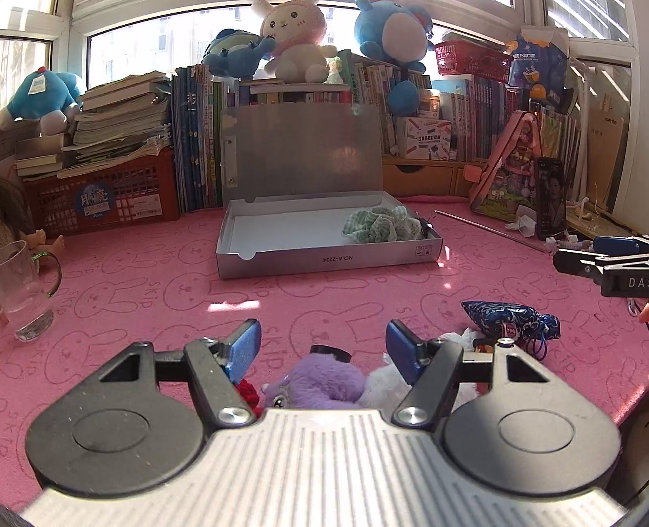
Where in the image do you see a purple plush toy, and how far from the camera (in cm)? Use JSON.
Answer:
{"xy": [321, 383], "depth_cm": 18.4}

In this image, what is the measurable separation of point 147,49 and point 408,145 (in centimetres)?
72.8

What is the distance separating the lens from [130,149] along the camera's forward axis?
1.391 feet

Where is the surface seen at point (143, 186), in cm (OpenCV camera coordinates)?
(-34.7, -13.2, 49.9)

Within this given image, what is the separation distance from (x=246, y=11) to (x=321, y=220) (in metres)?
0.61

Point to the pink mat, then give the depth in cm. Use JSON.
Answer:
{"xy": [162, 292], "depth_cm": 32.9}

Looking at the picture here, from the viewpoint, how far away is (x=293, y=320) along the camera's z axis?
0.981ft

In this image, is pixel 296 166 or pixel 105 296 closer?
pixel 105 296

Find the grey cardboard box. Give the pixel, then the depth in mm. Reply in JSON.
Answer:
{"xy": [329, 256], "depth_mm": 370}

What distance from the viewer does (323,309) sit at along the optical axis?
0.32 metres

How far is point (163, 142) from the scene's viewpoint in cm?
44.6

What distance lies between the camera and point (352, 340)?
274mm

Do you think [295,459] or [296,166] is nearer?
[295,459]

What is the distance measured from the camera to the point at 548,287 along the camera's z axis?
1.148ft

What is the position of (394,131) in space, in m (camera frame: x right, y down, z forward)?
(0.163, -0.289, 0.657)

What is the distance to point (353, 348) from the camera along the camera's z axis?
0.27m

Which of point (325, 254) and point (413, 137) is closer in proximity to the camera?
point (325, 254)

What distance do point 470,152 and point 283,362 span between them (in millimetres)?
685

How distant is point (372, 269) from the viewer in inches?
15.33

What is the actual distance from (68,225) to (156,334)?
46.0cm
